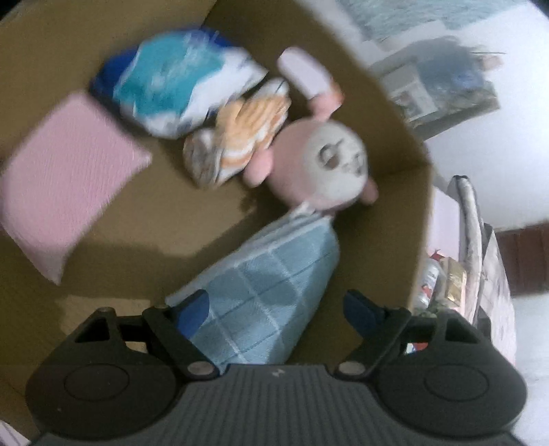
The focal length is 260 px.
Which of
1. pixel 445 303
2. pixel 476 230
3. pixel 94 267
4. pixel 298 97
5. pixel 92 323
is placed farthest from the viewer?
pixel 476 230

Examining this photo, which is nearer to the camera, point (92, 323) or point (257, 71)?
point (92, 323)

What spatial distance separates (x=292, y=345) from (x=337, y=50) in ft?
0.798

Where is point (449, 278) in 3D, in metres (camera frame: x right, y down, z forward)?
(0.270, 0.070, 0.335)

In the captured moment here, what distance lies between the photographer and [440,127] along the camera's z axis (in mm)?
1348

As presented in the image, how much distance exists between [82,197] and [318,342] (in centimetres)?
18.6

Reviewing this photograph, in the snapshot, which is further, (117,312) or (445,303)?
(445,303)

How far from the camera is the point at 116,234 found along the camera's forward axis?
0.495ft

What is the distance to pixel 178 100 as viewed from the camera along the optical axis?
0.146 m

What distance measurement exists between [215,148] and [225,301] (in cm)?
10.3

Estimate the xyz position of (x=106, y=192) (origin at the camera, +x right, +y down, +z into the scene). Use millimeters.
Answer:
(-103, -25, 127)

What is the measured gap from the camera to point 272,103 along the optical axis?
198mm

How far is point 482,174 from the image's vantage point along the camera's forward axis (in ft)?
5.262

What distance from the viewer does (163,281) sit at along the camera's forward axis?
0.547ft

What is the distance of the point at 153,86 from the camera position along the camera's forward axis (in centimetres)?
13.7

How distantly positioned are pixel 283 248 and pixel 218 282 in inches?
2.03

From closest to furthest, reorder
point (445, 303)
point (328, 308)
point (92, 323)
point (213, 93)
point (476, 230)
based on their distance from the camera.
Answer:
point (92, 323) < point (213, 93) < point (328, 308) < point (445, 303) < point (476, 230)

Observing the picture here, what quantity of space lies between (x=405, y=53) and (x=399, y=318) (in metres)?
1.710

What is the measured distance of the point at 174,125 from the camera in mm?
153

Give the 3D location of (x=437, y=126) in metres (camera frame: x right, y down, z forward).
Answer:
(1.059, -0.721, 1.360)

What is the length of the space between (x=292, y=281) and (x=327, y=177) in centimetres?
8.4

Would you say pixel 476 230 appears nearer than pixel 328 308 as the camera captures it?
No

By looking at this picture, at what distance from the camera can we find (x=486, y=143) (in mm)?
1350
